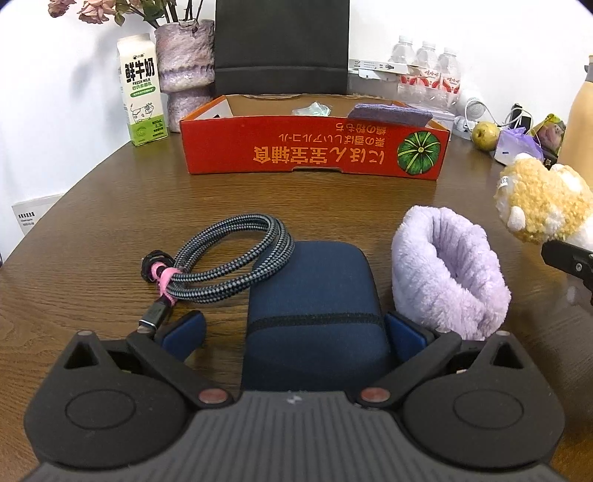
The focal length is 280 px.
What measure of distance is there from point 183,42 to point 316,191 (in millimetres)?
411

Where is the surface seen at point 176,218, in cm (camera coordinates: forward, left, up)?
(25.0, 11.5, 2.8)

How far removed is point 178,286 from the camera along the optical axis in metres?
0.153

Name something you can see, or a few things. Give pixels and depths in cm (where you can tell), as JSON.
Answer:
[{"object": "wooden table", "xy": [111, 207], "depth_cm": 27.3}, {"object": "black paper bag", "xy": [281, 45], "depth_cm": 41.6}, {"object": "milk carton", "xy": [142, 89], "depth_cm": 40.8}, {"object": "lilac fluffy band", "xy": [445, 267]}, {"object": "open red cardboard box", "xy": [314, 148], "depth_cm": 30.4}, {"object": "navy blue zip case", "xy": [314, 296], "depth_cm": 14.1}]

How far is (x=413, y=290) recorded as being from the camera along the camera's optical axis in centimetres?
12.2

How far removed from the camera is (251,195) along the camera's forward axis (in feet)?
0.924

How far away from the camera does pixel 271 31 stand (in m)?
0.399

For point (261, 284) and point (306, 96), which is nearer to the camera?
point (261, 284)

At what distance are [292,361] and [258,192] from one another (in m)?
0.207

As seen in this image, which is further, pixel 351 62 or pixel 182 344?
pixel 351 62

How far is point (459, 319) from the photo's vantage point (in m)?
0.104

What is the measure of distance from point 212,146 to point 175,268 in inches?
7.47

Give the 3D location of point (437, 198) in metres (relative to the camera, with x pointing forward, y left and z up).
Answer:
(0.290, -0.167, 0.057)

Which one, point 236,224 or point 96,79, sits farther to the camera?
point 96,79

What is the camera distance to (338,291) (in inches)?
5.64

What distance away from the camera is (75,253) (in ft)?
0.677

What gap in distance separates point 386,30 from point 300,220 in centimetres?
57.2

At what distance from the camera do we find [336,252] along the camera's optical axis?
0.549 feet
